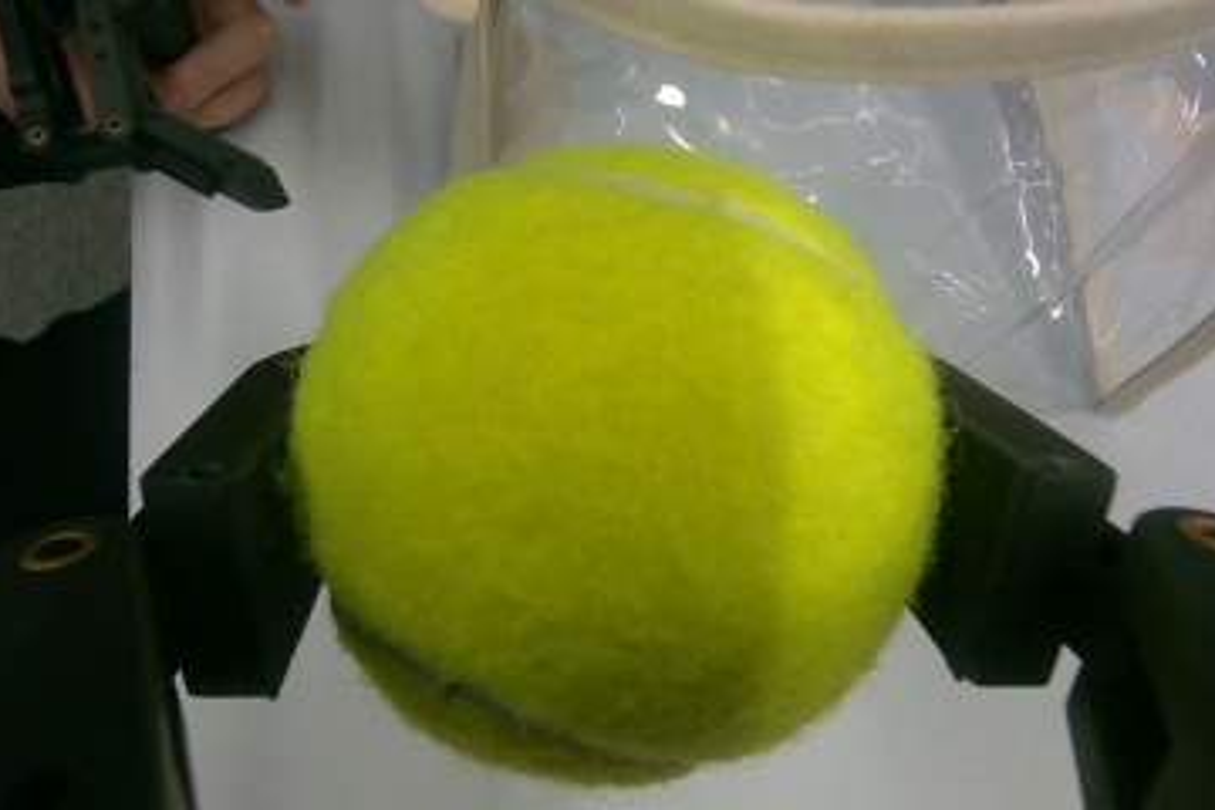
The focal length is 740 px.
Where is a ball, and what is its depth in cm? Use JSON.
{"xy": [619, 457], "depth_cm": 6.1}
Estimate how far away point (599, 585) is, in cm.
6.1
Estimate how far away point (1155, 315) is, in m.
0.292
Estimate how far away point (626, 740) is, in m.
0.064
